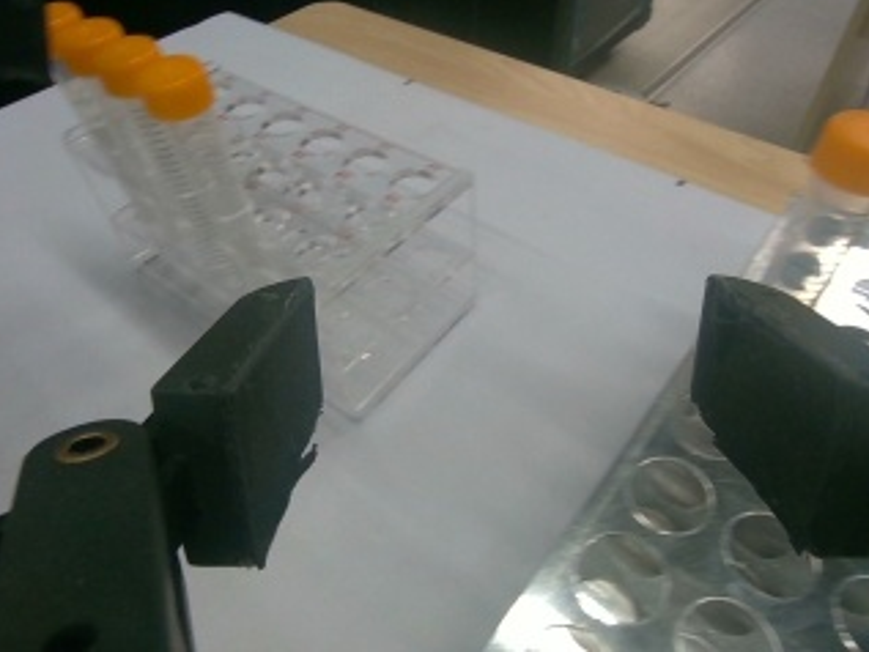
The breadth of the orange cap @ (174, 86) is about 1.9 cm.
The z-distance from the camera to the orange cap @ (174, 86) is 17.2 cm.
